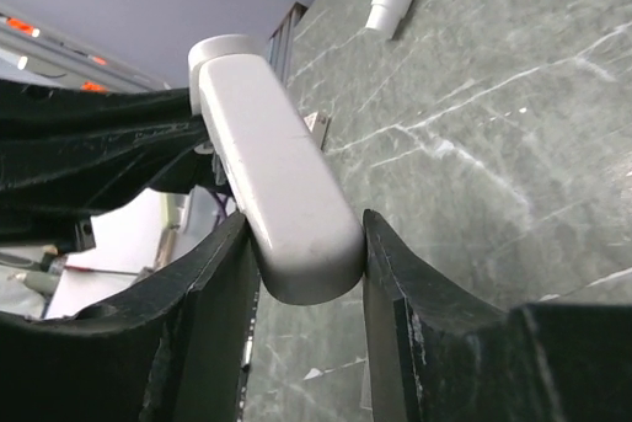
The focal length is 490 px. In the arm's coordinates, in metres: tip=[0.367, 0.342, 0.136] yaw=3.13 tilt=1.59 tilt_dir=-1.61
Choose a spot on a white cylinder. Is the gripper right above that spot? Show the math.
White cylinder: at (396, 3)
Where the gripper would land: (307, 220)
Offset right in the picture ≈ -0.038 m (measured parallel to the ground, though from here the point appears right of the landing spot)
Offset up in the picture ≈ 0.281 m
Picture right, in the arm's axes = (cos(yaw), sin(yaw)) = (cos(3.13), sin(3.13)) = (-1.000, 0.012)
Picture up, in the arm's axes = (-sin(yaw), cos(yaw)) = (-0.012, -1.000)
Move = offset right × picture right + offset up × picture up = -0.038 × (-1.000, 0.012) + 0.281 × (-0.012, -1.000) = (0.035, -0.281) m
Goal = tip + move = (0.367, 0.342) + (0.035, -0.281) = (0.402, 0.061) m
Distance to move = √(0.035² + (-0.281)²) = 0.283 m
Lined up (within 0.02 m)? 0.283 ≥ 0.02, so no
